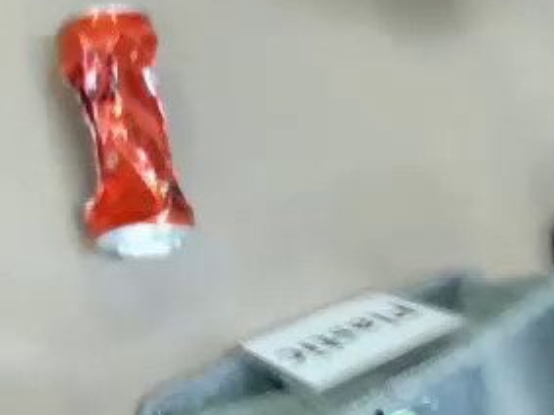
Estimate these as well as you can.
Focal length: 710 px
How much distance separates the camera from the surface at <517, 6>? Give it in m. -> 0.612 metres from the camera.
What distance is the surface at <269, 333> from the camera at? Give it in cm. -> About 41.4 centimetres.
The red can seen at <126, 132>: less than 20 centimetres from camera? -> No
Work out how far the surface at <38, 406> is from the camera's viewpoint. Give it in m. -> Depth: 0.341 metres.
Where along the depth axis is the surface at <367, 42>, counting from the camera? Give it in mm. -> Around 501 millimetres.
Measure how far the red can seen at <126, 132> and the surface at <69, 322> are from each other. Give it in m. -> Somewhere around 0.104 metres.
